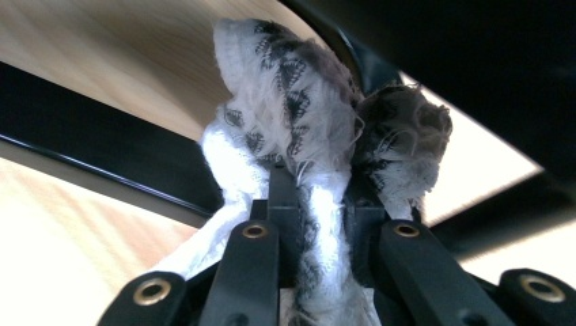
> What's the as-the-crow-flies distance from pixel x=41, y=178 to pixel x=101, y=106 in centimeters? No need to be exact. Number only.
3
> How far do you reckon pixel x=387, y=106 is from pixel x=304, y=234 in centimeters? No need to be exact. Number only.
5
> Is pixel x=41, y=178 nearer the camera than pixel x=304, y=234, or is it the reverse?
pixel x=304, y=234
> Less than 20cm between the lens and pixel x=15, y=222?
yes
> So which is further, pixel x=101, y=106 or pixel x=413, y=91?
pixel x=101, y=106
